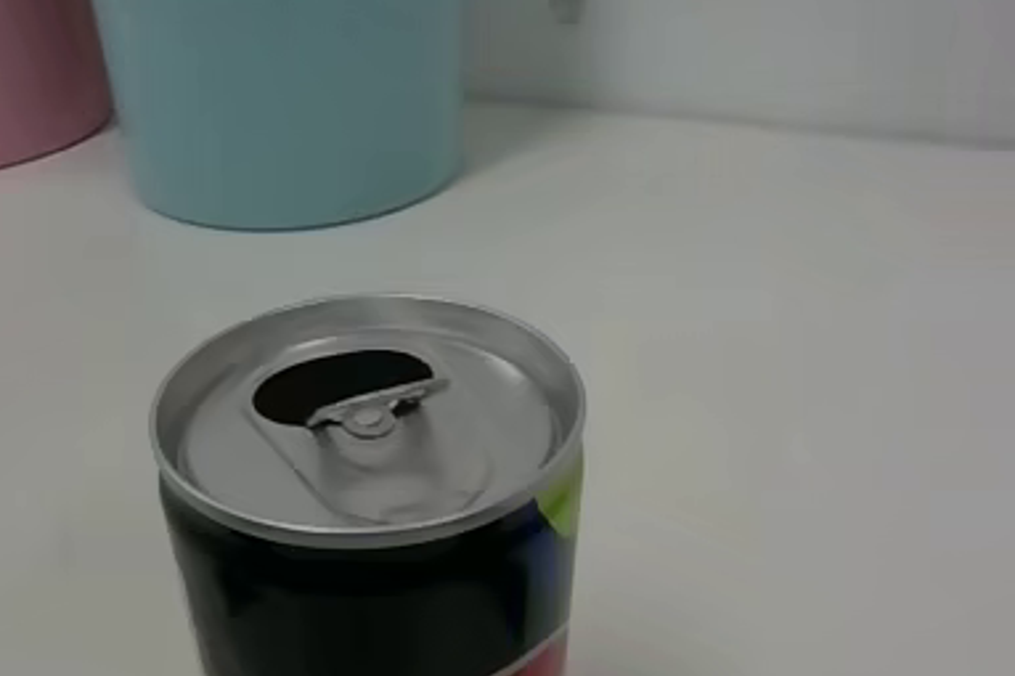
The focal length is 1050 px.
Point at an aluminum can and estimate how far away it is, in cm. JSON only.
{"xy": [377, 664], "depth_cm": 11.7}
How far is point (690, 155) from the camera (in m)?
0.461
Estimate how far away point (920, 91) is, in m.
0.455
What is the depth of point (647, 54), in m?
0.493
